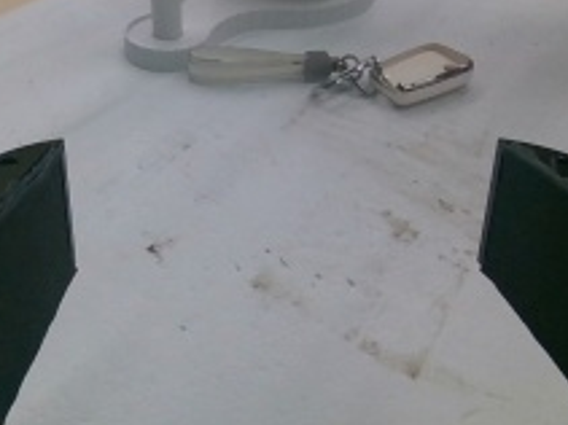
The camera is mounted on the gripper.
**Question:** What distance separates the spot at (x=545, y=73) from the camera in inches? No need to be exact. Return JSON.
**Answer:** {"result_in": 16}

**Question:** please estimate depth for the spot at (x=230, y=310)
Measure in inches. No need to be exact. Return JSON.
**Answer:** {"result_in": 10}

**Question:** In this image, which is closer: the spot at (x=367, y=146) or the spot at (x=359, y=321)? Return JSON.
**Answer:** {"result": "spot at (x=359, y=321)"}

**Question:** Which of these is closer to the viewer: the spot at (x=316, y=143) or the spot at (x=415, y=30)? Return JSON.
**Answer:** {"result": "spot at (x=316, y=143)"}

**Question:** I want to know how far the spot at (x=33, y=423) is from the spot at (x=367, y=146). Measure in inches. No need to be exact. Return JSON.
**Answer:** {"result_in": 8}

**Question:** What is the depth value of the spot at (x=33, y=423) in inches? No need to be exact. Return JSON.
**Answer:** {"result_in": 8}

